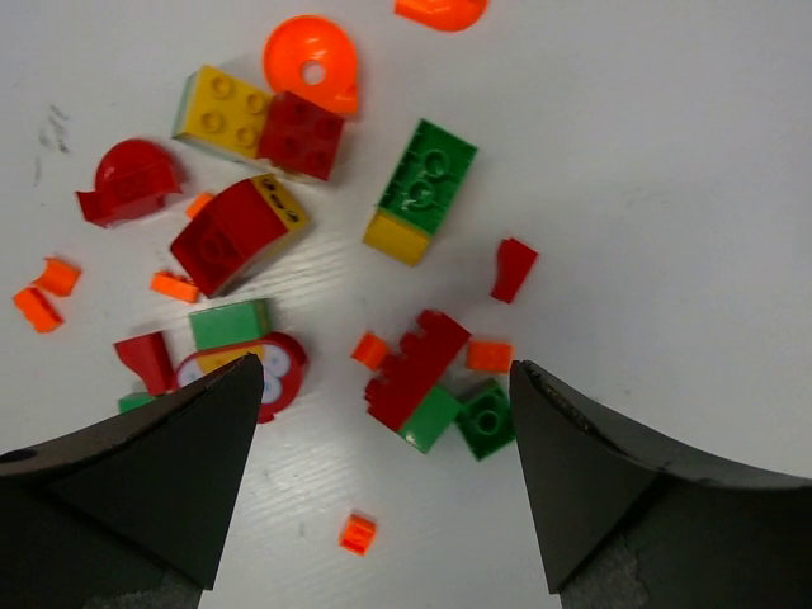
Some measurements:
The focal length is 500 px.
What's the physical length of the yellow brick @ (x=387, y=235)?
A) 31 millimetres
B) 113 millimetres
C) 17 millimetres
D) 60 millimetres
A) 31 millimetres
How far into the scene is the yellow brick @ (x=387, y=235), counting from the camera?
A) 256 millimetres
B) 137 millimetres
A) 256 millimetres
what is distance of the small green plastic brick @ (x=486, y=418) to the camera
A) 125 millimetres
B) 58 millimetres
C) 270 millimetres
C) 270 millimetres
